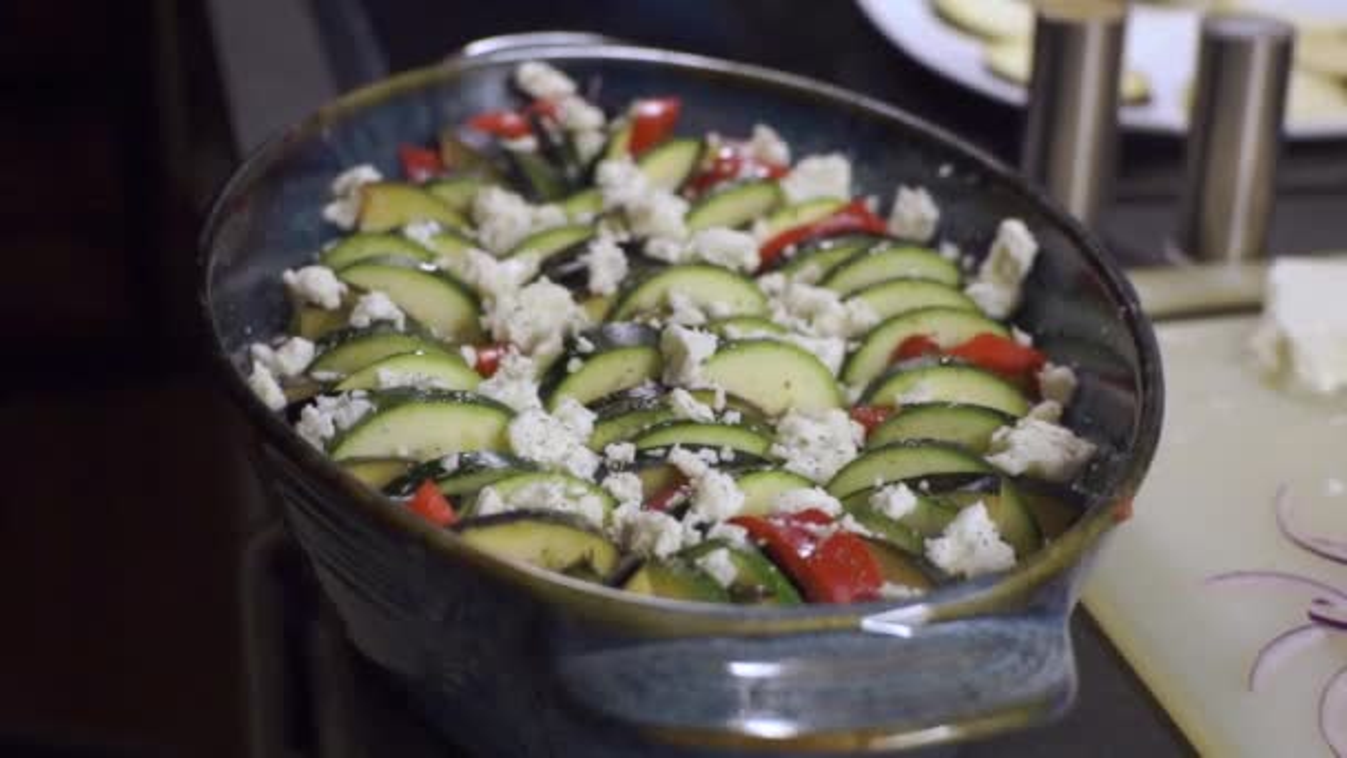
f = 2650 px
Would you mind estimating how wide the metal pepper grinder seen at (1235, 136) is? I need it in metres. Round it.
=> 0.03
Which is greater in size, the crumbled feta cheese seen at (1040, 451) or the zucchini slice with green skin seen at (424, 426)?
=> zucchini slice with green skin
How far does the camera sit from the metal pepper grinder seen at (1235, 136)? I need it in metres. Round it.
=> 0.98
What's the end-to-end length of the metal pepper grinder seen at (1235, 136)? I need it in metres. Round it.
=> 0.09
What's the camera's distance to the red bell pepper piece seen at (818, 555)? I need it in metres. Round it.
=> 0.65
